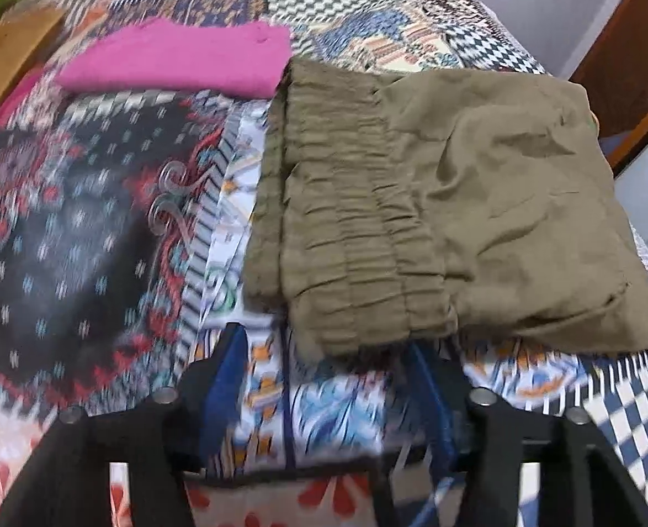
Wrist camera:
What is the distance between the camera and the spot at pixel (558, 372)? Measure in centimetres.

11

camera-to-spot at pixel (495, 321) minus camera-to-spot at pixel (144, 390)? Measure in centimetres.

-3

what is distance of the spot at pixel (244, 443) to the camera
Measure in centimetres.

12

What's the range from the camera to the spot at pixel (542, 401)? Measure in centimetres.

11

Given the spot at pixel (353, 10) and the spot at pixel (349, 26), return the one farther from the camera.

spot at pixel (353, 10)

